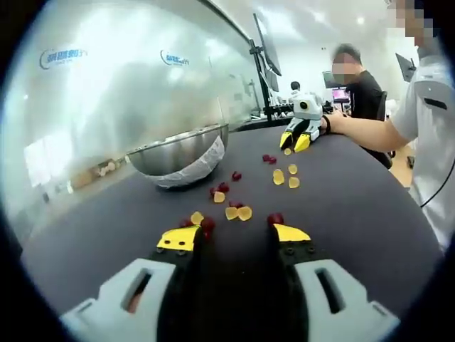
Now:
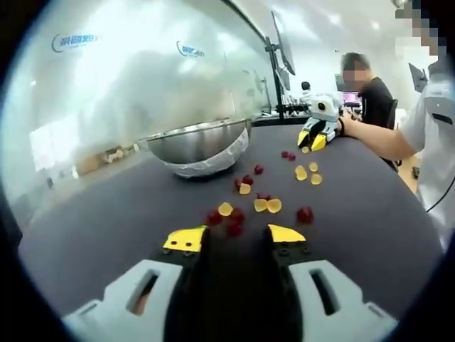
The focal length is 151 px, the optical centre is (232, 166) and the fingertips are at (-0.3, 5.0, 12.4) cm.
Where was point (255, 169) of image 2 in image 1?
[233, 176]
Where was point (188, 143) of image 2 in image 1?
[165, 154]
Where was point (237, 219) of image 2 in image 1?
[207, 228]
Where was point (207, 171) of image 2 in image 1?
[185, 181]
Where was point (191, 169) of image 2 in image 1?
[168, 180]
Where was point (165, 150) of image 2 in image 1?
[145, 163]
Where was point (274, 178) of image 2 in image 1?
[252, 184]
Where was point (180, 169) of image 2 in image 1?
[159, 180]
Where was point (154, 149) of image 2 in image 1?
[135, 162]
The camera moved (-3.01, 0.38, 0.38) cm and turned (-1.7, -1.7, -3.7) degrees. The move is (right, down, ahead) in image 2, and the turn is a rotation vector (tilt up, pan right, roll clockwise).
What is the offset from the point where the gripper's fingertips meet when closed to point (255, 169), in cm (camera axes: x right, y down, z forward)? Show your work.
In image 1: (233, 176)
Lens distortion: small
Corrected for the turn = (233, 176) rotated by (1.7, 1.7, 3.7) degrees = (237, 172)
Parallax in x = 237 − 255 = -18 px
Pixels from centre = 237 − 232 = 5 px
Depth = (focal length × move right − pixels from centre × move ahead) / parallax = (151 × (-3.01) − 5 × 0.38) / (-18) = (-454.51 − 1.9) / (-18) = -456.41 / (-18) = 25.4 cm
Right of the camera ≈ 4.0 cm
Down from the camera ≈ 0.7 cm
Offset = (right, down, depth) − fingertips = (4.0, 0.7, 25.4) − (-0.3, 5.0, 12.4) = (4.3, -4.3, 13.0) cm
If I closed now, would that point be between the fingertips? no
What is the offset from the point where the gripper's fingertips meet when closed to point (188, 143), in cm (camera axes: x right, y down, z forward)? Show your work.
In image 1: (165, 154)
Lens distortion: too large to triangulate
Depth by eye ≈ 19.0 cm
Right of the camera ≈ -5.7 cm
Down from the camera ≈ -2.9 cm
Offset = (right, down, depth) − fingertips = (-5.7, -2.9, 19.0) − (-0.3, 5.0, 12.4) = (-5.4, -7.9, 6.6) cm
If I closed now, would that point be between the fingertips? no
